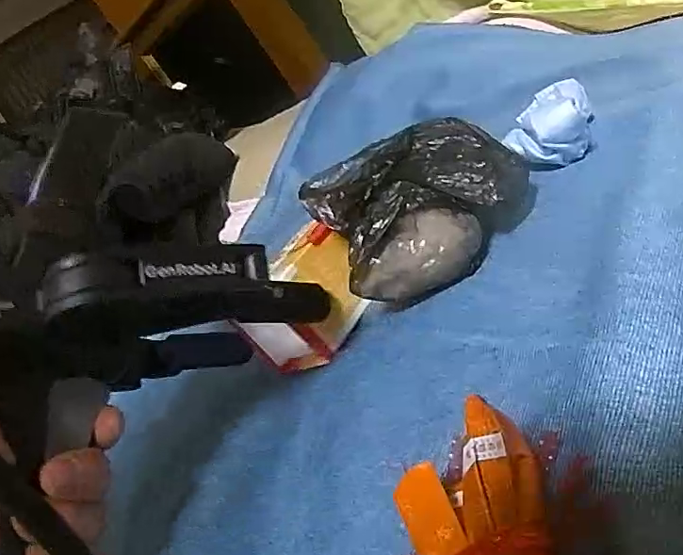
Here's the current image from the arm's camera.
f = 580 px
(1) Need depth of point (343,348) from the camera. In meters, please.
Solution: 0.269 m.
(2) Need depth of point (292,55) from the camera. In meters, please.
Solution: 1.013 m.
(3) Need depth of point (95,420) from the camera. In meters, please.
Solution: 0.211 m.
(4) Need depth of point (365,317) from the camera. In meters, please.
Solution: 0.279 m.
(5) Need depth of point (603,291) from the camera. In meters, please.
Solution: 0.178 m.
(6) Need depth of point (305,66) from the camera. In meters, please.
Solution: 1.018 m.
